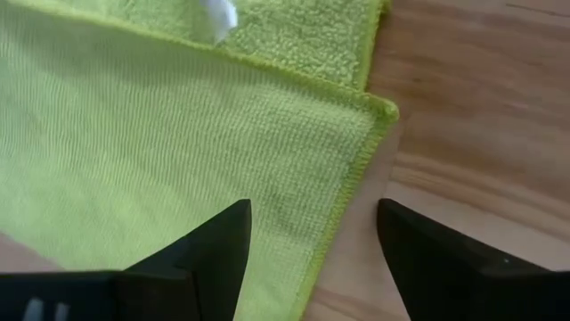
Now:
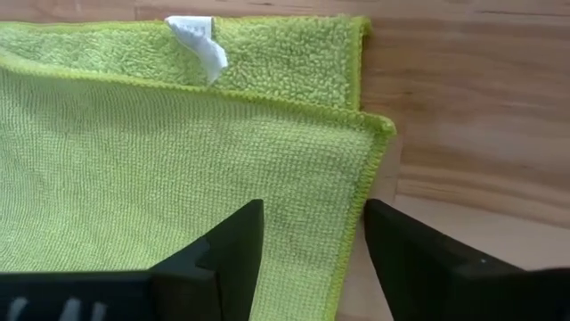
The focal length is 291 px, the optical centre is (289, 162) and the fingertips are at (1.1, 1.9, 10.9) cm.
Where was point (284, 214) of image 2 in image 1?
[275, 185]
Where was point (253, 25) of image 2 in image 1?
out of view
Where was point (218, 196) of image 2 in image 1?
[212, 159]
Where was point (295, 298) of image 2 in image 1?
[275, 267]
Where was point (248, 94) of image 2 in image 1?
[254, 60]
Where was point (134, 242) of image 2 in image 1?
[125, 194]
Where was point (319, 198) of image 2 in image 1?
[312, 174]
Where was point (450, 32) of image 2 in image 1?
[470, 22]
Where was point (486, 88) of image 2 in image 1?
[496, 86]
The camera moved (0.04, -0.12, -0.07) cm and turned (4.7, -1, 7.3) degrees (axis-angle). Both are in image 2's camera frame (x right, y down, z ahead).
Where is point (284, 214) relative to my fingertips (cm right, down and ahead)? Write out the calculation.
In image 1: (275, 185)
Lens distortion: small
Without the rotation = (275, 185) rotated by (-4.7, 1, -7.3) degrees = (285, 210)
Disparity in y = 210 - 214 = -4 px, too small to triangulate
Depth ≈ 11.7 cm
Right of the camera = (x - centre x) · depth / focal length = (284 - 289) · 11.7 / 291 = -0.2 cm
Down from the camera = (y - centre y) · depth / focal length = (214 - 162) · 11.7 / 291 = 2.1 cm
Offset = (right, down, depth) - fingertips = (-0.2, 2.1, 11.7) - (1.1, 1.9, 10.9) = (-1.3, 0.2, 0.8) cm
If I closed now, would that point be between the fingertips? maybe
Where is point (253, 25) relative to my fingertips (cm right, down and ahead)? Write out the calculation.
In image 1: out of view, so can't triangulate
Depth ≈ 10.7 cm
Right of the camera = (x - centre x) · depth / focal length = (253 - 289) · 10.7 / 291 = -1.3 cm
Down from the camera = (y - centre y) · depth / focal length = (25 - 162) · 10.7 / 291 = -5.0 cm
Offset = (right, down, depth) - fingertips = (-1.3, -5.0, 10.7) - (1.1, 1.9, 10.9) = (-2.4, -6.9, -0.2) cm
If I closed now, would that point be between the fingertips? no
